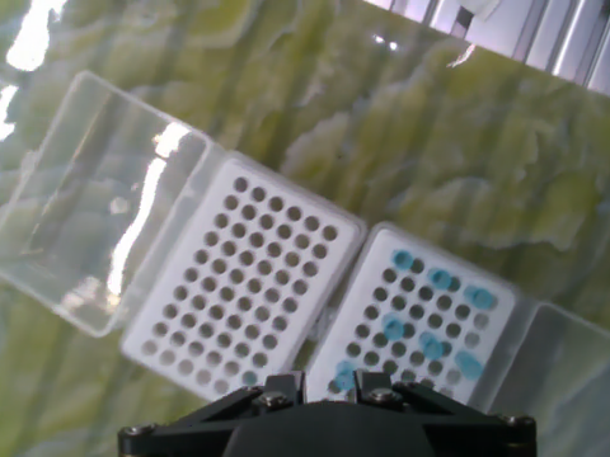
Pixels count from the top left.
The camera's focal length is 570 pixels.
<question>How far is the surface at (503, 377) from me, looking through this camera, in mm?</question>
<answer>345 millimeters</answer>
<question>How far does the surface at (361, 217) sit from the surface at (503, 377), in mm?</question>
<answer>131 millimeters</answer>
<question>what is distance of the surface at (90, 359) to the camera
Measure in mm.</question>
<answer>360 millimeters</answer>
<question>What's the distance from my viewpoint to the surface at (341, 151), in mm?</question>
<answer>349 millimeters</answer>
